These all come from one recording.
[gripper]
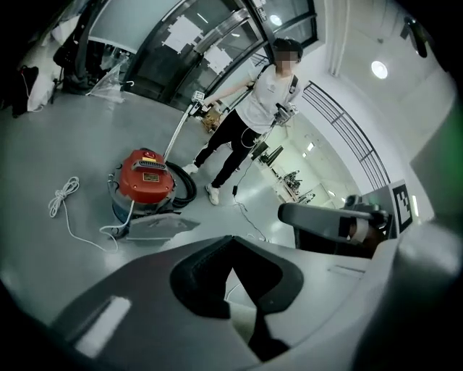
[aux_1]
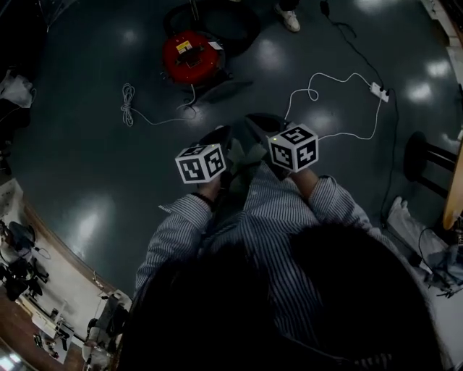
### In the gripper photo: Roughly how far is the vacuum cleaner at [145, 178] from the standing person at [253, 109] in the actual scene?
0.87 meters

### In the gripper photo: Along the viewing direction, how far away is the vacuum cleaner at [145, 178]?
0.34 meters

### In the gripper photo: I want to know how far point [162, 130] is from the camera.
1.25 meters

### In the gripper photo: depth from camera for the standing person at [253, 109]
0.77 meters

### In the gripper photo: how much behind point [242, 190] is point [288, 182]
1.84 meters

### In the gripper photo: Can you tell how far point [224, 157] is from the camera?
2.23 meters

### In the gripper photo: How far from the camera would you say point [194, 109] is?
0.67 meters

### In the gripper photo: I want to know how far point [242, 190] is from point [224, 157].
0.81 meters

